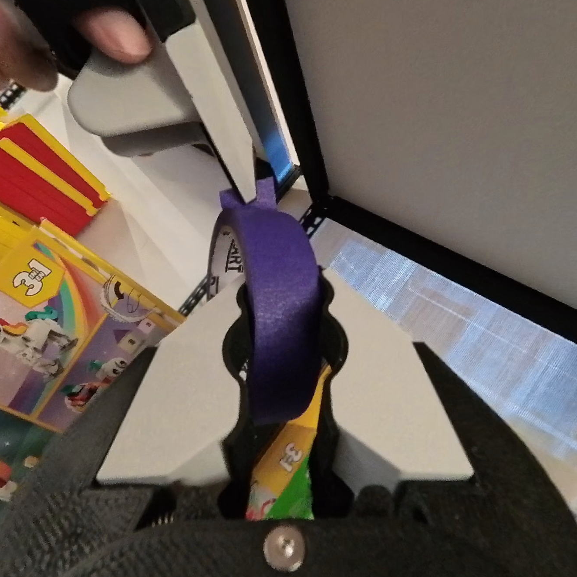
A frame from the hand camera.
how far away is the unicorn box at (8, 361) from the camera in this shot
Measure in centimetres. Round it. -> About 22 centimetres.
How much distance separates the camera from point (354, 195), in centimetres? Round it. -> About 79 centimetres from the camera.
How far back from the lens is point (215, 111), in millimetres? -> It's 140 millimetres away.
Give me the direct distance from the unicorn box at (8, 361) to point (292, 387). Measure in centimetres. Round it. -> Roughly 20 centimetres.
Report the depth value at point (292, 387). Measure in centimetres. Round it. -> About 12 centimetres from the camera.
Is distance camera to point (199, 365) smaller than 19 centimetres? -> Yes
